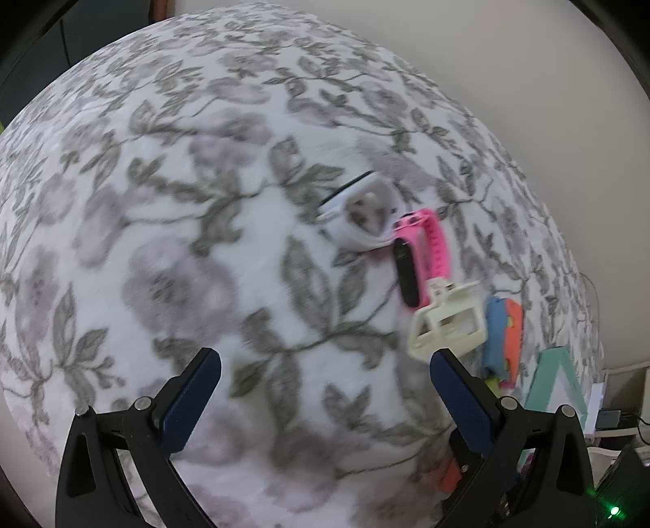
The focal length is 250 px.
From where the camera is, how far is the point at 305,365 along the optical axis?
133 mm

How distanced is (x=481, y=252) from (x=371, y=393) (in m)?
0.16

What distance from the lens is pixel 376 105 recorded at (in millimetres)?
220

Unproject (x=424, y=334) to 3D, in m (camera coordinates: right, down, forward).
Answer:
(0.066, 0.036, 0.150)

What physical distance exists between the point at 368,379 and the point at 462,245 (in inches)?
5.53

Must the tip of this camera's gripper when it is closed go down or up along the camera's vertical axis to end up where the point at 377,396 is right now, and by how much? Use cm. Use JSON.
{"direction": "down", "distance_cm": 3.7}

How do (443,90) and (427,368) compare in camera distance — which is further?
(443,90)

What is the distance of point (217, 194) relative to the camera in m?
0.14

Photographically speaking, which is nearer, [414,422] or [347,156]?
[414,422]

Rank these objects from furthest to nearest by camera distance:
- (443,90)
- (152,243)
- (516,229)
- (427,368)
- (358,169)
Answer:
(443,90)
(516,229)
(358,169)
(427,368)
(152,243)

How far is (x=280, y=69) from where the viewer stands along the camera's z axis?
0.662ft

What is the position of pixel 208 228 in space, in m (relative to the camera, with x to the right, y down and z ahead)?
(-0.069, -0.031, 0.137)

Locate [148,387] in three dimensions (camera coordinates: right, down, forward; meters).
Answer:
(-0.097, 0.060, 0.103)

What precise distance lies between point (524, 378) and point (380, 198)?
0.766ft

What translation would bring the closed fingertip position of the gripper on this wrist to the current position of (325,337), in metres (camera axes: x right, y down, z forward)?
(0.001, -0.001, 0.010)

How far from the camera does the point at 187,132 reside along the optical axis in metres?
0.15

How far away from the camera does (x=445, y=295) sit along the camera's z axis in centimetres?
13.2

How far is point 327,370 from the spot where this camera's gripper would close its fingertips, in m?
0.02

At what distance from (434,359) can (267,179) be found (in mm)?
148

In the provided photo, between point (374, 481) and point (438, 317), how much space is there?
116mm

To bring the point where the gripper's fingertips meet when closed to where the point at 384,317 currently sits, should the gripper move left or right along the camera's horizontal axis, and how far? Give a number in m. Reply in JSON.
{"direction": "right", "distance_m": 0.039}

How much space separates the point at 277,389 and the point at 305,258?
77mm

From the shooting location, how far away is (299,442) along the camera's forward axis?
0.12 m

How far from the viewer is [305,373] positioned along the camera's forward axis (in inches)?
5.18

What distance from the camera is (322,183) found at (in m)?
0.17

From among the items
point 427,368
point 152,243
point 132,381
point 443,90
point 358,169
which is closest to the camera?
point 132,381

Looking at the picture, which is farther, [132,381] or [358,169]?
[358,169]
